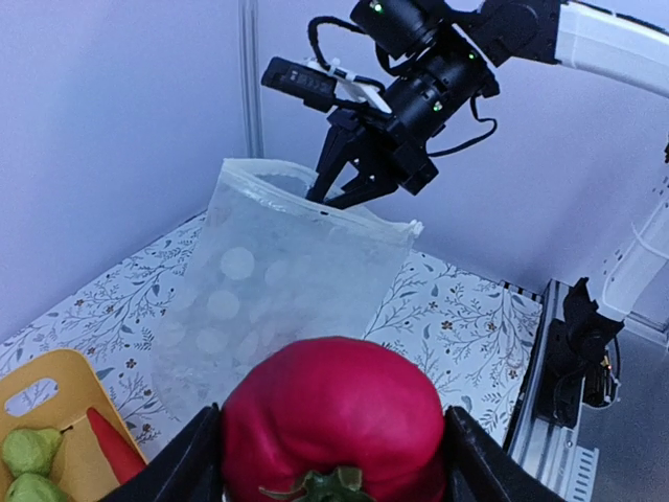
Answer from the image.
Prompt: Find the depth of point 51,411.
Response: It's 32.1 cm away.

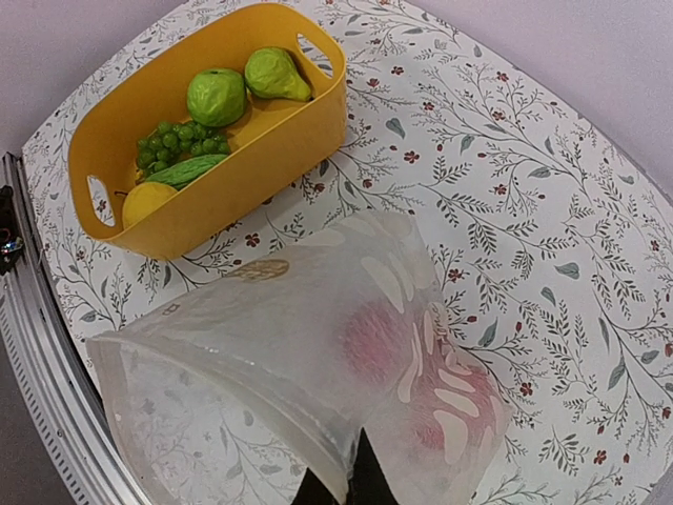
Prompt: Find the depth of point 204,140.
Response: It's 39.8 cm away.

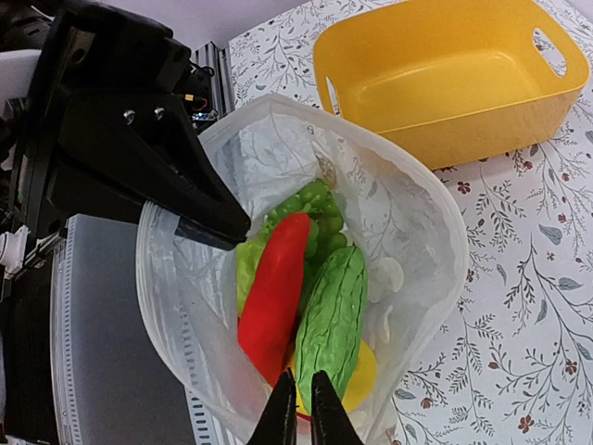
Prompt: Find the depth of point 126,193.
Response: It's 10.0 cm away.

